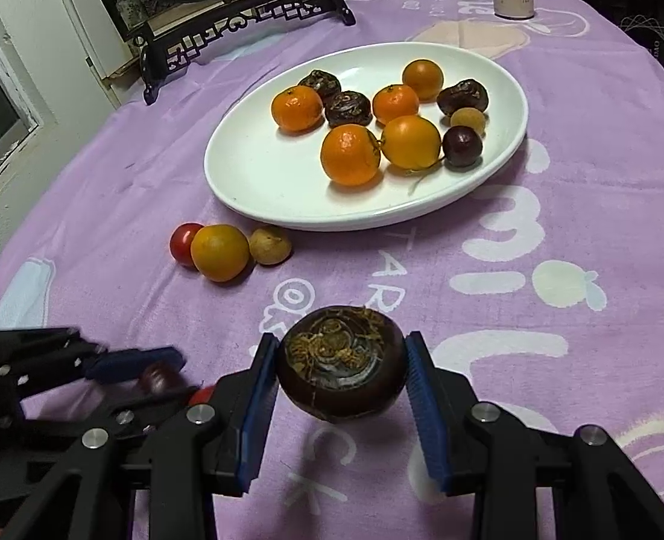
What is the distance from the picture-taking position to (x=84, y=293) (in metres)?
0.27

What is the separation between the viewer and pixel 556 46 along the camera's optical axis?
1.043ft

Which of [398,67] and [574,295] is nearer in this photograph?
[574,295]

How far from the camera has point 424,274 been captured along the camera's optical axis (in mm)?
200

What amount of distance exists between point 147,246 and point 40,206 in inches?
13.35

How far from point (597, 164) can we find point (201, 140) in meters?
0.37

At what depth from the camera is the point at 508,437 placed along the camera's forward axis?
6.6 centimetres

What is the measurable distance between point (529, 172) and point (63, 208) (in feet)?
1.69

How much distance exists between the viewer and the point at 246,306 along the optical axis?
22.1 centimetres

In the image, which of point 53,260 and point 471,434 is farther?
point 53,260

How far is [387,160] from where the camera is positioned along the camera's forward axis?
256mm

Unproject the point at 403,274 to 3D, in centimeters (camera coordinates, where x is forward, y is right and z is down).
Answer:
(20.4, 4.0, 0.3)

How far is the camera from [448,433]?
0.235 feet

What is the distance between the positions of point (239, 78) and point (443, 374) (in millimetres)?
511

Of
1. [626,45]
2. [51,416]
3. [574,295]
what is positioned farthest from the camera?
[626,45]

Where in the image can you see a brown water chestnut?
[342, 368]

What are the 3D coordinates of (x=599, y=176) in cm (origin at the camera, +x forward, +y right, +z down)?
(19.9, 18.1, -6.1)

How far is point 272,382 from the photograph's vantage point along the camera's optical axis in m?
0.11
